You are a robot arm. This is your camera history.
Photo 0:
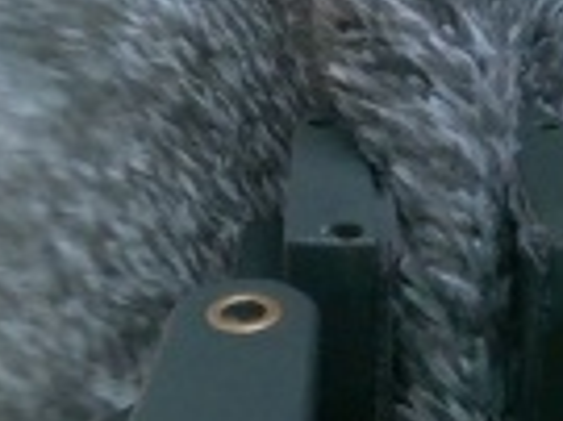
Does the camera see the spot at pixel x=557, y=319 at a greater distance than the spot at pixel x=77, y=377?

No.

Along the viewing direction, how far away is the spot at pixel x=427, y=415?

9.1 cm.

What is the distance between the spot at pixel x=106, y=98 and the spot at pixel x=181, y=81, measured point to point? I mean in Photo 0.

1.2 cm.

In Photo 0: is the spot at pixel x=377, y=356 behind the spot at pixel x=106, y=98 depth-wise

No.

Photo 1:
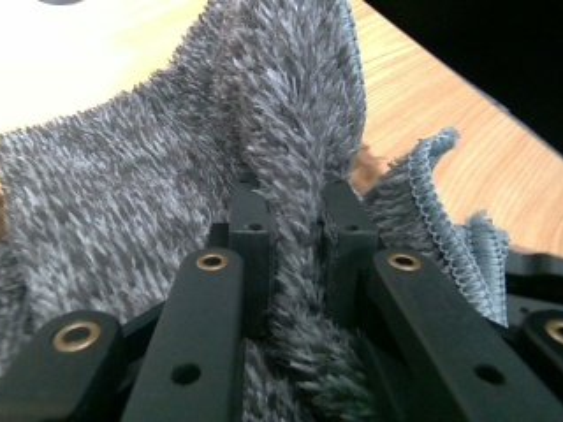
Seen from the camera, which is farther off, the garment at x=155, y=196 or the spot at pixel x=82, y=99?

The spot at pixel x=82, y=99.

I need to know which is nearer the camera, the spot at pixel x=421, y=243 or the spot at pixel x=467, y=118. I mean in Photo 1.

The spot at pixel x=421, y=243.

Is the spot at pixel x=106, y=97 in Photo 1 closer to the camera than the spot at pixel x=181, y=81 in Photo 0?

No.

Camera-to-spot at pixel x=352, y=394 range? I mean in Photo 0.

8.7 cm.

